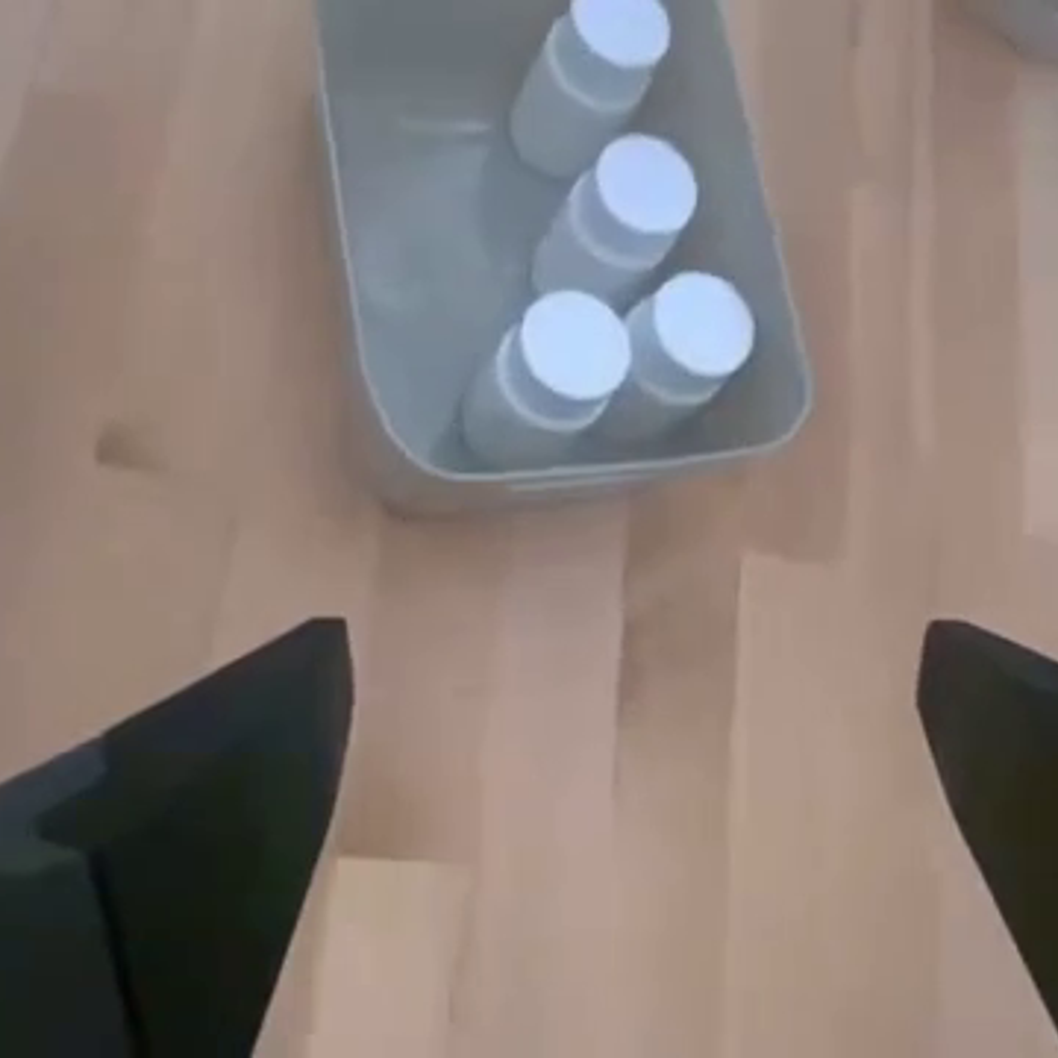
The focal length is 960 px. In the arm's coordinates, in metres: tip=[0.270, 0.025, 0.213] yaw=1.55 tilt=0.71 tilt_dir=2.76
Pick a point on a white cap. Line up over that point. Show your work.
White cap: at (568, 336)
Spot straight below the gripper: (381, 772)
Gap right in the image ≈ 0.039 m
Gap up in the image ≈ 0.125 m
Image right, in the arm's axes = (cos(yaw), sin(yaw)) = (cos(1.55), sin(1.55)) = (0.021, 1.000)
Image up, in the arm's axes = (-sin(yaw), cos(yaw)) = (-1.000, 0.021)
Move = gap right * image right + gap up * image up = 0.039 * (0.021, 1.000) + 0.125 * (-1.000, 0.021) = (-0.124, 0.042) m
New position = tip + move = (0.270, 0.025) + (-0.124, 0.042) = (0.146, 0.067) m
Distance to move = sqrt((-0.124)^2 + 0.042^2) = 0.131 m
Lined up before the move (within 0.02 m)? 0.131 >= 0.02, so no
